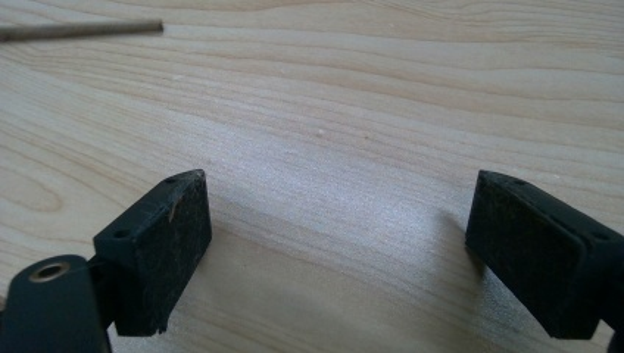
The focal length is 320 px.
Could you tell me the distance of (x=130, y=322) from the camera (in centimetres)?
6.2

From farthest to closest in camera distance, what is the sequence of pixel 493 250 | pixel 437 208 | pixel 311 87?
pixel 311 87, pixel 437 208, pixel 493 250

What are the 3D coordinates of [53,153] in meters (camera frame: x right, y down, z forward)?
(-0.093, -0.008, 0.115)

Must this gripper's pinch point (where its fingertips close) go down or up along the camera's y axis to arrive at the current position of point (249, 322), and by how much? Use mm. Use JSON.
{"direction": "down", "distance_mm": 35}

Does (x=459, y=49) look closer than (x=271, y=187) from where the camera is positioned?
No

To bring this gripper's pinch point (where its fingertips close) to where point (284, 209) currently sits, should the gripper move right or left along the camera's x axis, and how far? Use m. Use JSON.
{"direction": "left", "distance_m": 0.018}

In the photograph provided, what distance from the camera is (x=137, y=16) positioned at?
5.85 inches

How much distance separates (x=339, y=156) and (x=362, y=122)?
1.8 cm

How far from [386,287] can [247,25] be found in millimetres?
125

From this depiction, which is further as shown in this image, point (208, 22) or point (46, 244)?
point (208, 22)

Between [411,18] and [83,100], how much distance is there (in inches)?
5.72

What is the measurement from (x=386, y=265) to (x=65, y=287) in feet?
0.26

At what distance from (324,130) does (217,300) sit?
2.67 inches

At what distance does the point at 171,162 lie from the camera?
0.372 ft

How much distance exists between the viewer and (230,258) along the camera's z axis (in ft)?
0.32

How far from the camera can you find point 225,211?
10.5 cm

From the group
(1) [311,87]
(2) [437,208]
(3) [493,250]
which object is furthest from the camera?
(1) [311,87]

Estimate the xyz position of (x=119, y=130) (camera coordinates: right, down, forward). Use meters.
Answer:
(-0.072, -0.017, 0.120)

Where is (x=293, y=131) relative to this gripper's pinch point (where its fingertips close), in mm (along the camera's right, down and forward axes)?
(-15, -23, 7)

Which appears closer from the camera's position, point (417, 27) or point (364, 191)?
point (364, 191)

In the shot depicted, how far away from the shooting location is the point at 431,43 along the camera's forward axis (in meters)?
0.14

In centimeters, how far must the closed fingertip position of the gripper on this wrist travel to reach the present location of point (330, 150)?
1.6

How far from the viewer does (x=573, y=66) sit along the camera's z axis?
134 millimetres

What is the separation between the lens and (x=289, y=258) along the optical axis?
0.322 feet

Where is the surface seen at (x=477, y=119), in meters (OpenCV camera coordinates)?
(0.063, -0.022, 0.122)

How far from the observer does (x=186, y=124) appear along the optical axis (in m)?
0.12

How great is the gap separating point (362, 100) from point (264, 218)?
6.0cm
